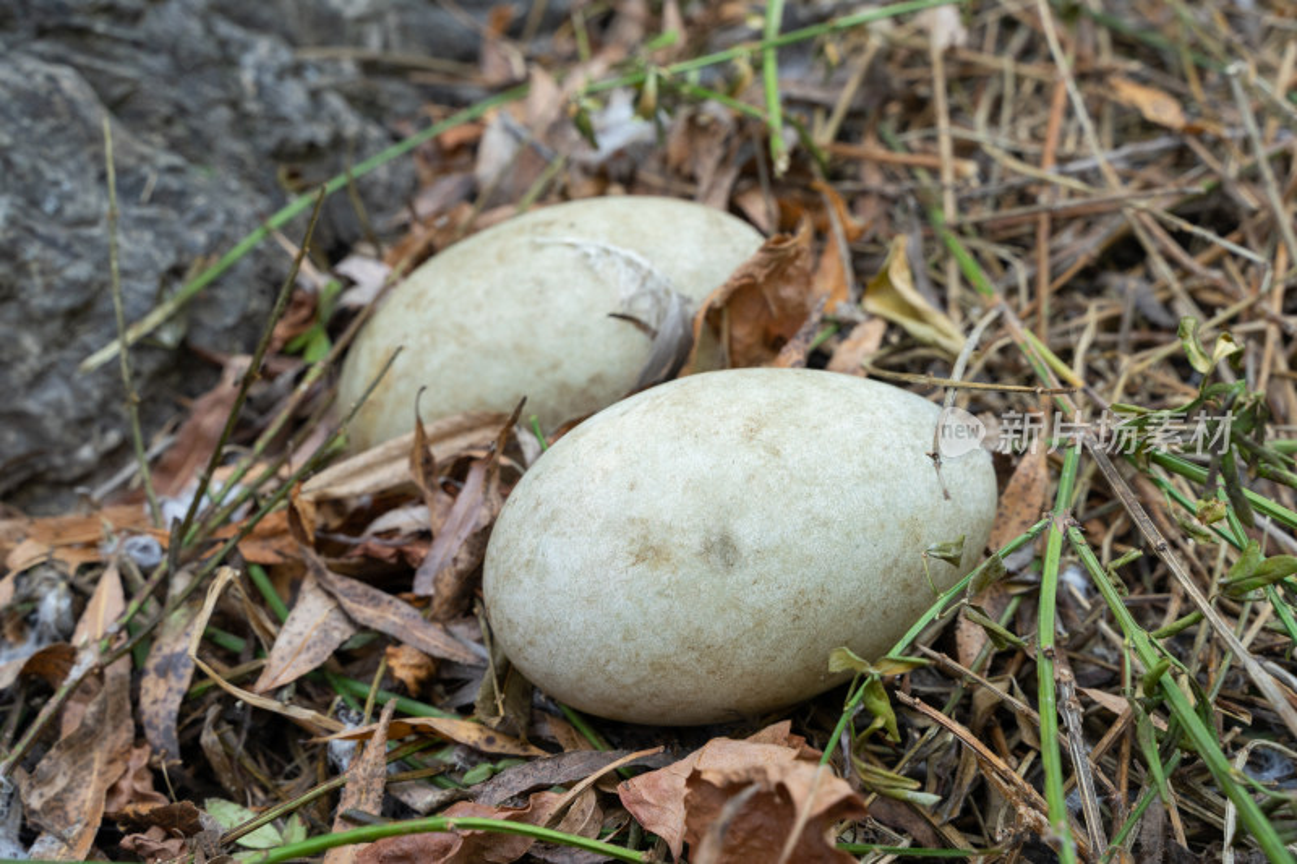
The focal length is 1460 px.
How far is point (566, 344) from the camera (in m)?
0.332
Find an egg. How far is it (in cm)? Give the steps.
Location: (727, 543)
Endpoints: (488, 616), (989, 461)
Apparent size = √((989 - 488)² + (616 - 461)²) = 524 px
Actual size ≈ 9.9 cm
Distance = focal length × actual size / apparent size = 1460 × 9.9 / 524 = 27.6 cm
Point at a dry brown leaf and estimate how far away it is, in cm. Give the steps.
Location: (761, 816)
Endpoints: (618, 793), (861, 803)
Apparent size = √((861 - 618)² + (803 - 793)²) = 243 px
Actual size ≈ 4.1 cm
Distance = focal length × actual size / apparent size = 1460 × 4.1 / 243 = 24.6 cm
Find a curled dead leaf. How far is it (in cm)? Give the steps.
Location: (756, 307)
Endpoints: (701, 370), (809, 224)
Apparent size = √((809 - 701)² + (370 - 224)²) = 182 px
Actual size ≈ 4.3 cm
Distance = focal length × actual size / apparent size = 1460 × 4.3 / 182 = 34.5 cm
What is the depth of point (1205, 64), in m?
0.417
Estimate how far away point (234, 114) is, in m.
0.411
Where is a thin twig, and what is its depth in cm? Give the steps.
Location: (120, 331)
Endpoints: (104, 117), (156, 526)
Apparent size = √((156 - 104)² + (526 - 117)²) = 412 px
Actual size ≈ 9.4 cm
Distance = focal length × actual size / apparent size = 1460 × 9.4 / 412 = 33.3 cm
